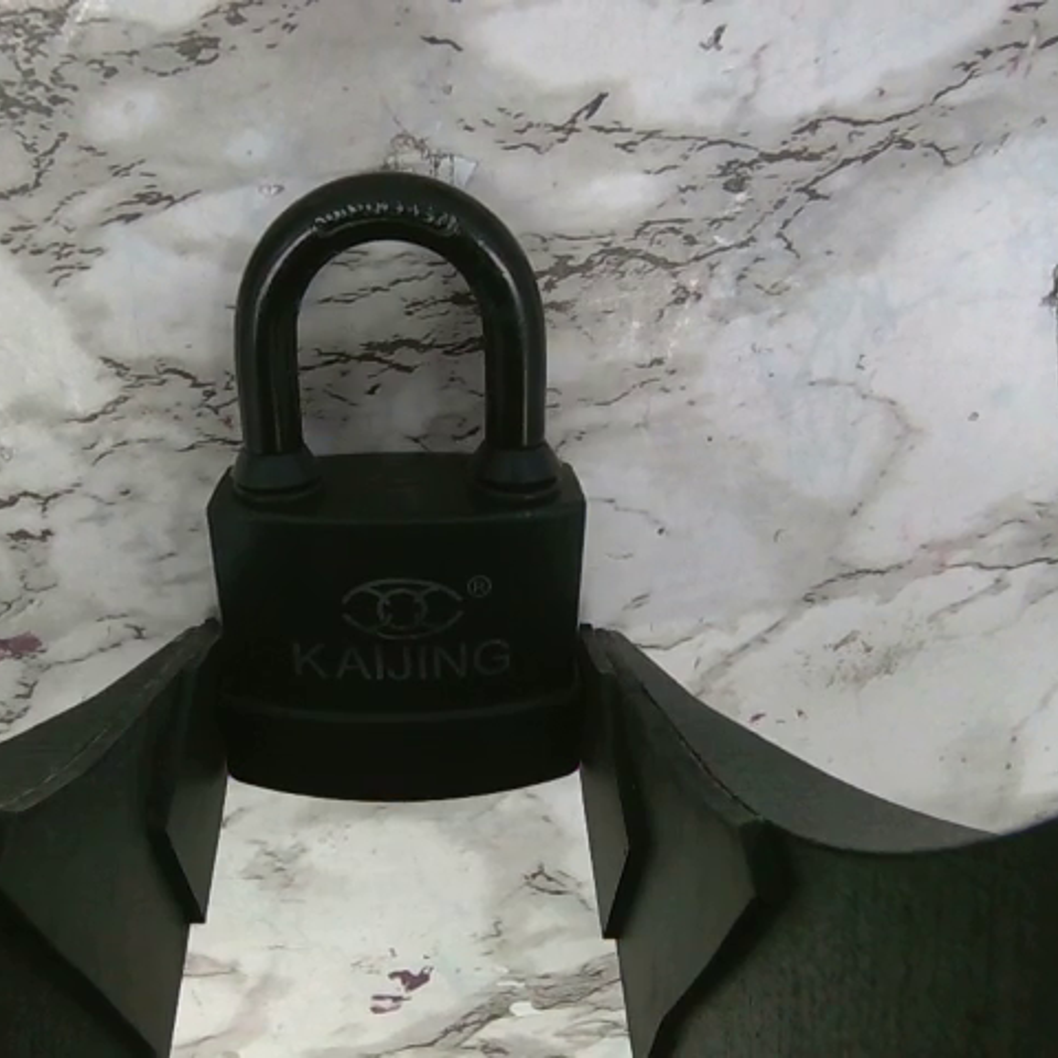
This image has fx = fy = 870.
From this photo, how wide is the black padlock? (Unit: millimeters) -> About 51mm
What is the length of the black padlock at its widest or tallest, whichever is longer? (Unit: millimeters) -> About 88mm
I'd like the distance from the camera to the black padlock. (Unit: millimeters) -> About 120mm
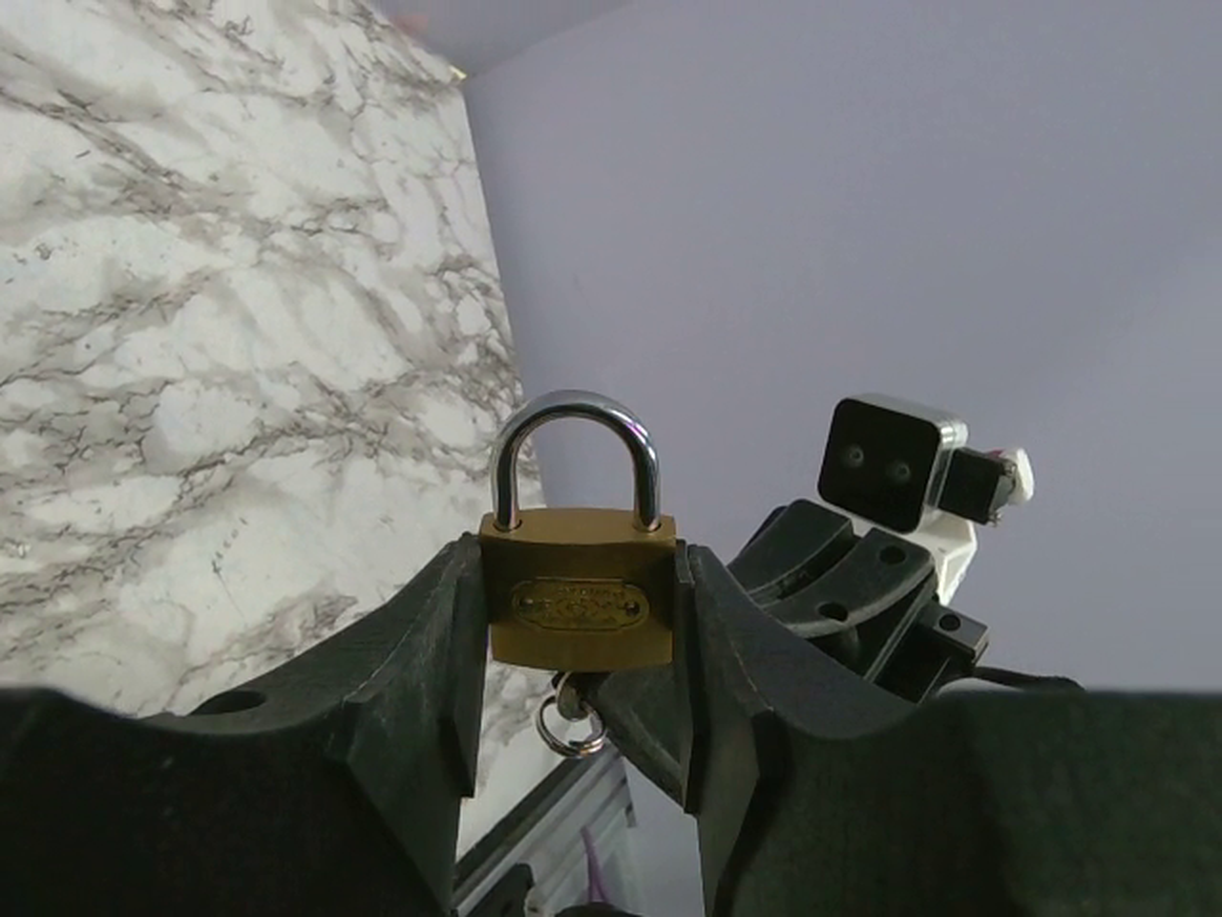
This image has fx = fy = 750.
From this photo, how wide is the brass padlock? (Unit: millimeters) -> About 36mm
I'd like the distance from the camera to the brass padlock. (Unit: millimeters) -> About 140mm
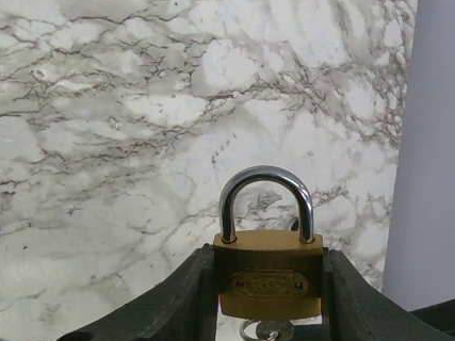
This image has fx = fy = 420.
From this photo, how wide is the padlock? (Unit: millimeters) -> About 36mm
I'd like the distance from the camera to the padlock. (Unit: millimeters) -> About 135mm
